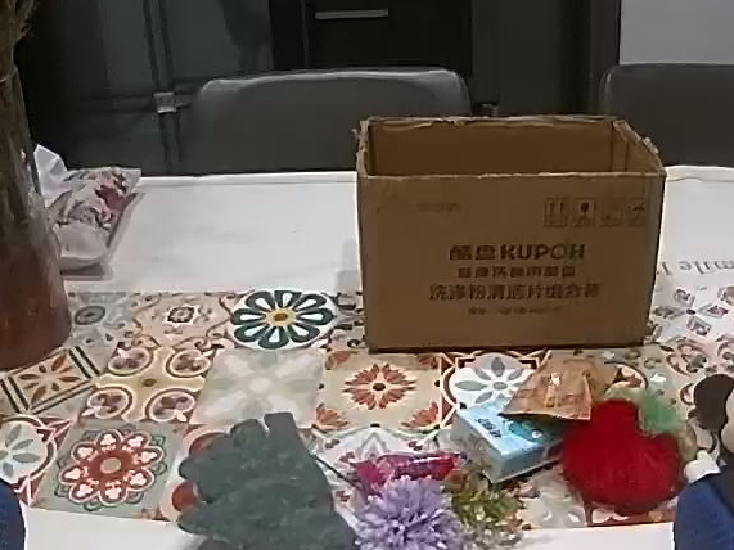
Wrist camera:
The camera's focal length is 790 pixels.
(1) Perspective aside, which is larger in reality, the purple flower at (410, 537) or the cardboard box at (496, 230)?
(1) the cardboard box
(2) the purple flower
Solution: 1
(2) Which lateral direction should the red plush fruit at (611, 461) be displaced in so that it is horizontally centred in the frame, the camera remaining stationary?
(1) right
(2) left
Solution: 2
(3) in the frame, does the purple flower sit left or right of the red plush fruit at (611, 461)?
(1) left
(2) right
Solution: 1
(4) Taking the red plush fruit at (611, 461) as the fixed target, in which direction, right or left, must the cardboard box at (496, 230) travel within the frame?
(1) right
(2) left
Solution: 1
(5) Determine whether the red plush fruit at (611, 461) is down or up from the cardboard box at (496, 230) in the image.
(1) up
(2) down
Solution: 2
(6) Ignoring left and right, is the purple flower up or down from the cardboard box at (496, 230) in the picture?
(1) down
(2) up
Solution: 1
